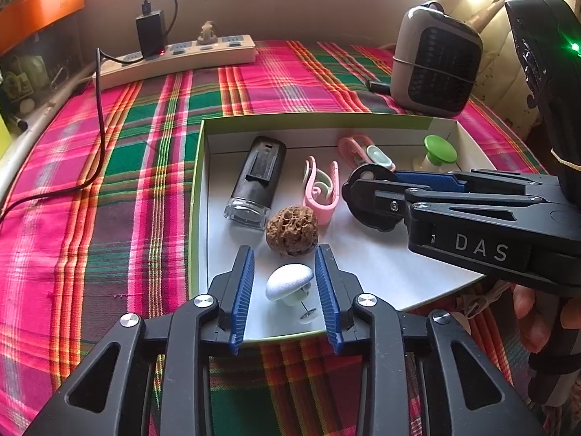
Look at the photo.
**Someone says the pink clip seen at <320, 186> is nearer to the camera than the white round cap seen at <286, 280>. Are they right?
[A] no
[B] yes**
A

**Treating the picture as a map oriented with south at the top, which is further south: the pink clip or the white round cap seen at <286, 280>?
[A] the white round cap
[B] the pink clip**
B

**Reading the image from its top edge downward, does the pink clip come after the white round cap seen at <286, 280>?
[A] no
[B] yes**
A

